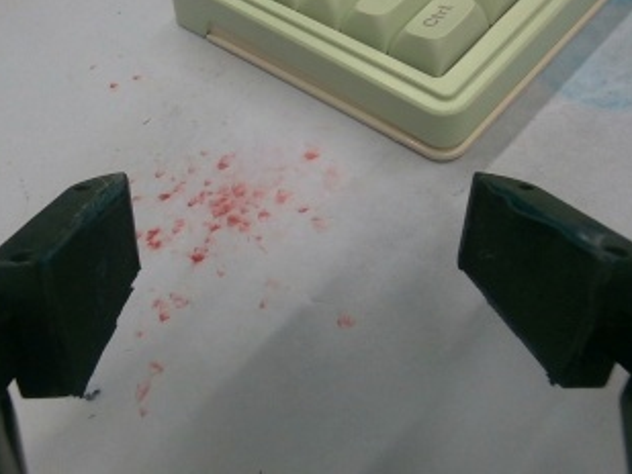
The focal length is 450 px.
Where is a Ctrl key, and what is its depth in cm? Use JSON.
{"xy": [446, 29], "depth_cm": 11.8}
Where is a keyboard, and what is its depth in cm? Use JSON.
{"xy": [418, 54], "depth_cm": 12.2}
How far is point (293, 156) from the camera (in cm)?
15.2
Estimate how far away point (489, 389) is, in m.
0.10
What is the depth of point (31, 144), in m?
0.20
